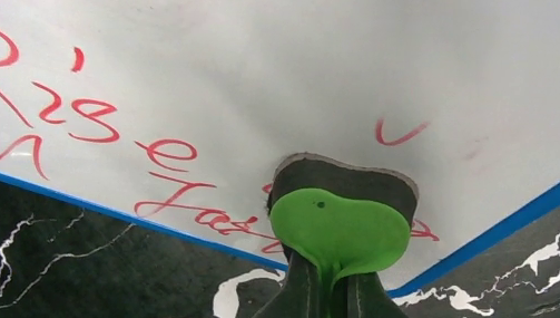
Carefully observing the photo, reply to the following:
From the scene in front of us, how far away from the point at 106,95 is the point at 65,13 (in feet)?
0.08

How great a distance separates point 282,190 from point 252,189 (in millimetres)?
33

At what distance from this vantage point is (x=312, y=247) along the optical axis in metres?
0.12

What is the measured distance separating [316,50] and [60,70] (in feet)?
0.22

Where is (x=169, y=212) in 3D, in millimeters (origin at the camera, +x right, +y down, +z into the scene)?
(-39, 20, 180)

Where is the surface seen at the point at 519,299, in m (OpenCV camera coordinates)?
(0.103, 0.060, 0.193)

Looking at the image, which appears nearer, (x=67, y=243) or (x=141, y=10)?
(x=141, y=10)

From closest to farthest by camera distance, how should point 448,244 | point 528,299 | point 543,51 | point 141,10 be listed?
point 543,51 < point 141,10 < point 448,244 < point 528,299

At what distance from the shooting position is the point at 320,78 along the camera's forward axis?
0.335ft

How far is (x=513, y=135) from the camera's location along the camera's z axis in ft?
0.31

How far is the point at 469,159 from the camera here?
4.16 inches

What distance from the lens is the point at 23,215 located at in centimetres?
22.5

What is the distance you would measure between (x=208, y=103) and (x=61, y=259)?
145 millimetres

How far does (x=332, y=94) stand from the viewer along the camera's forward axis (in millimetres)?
104

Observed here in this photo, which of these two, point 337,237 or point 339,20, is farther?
point 337,237

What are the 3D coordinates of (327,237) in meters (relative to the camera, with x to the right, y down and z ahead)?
(0.012, 0.019, 0.116)

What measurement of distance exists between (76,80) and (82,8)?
0.089 feet

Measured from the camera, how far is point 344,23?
0.09 metres

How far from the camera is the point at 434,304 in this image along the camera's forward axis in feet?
0.66

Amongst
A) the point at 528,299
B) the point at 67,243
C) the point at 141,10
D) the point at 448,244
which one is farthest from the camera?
the point at 67,243

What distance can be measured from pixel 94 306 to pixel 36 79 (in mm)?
131

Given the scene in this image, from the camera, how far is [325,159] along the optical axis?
0.401ft

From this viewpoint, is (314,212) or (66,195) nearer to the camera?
(314,212)
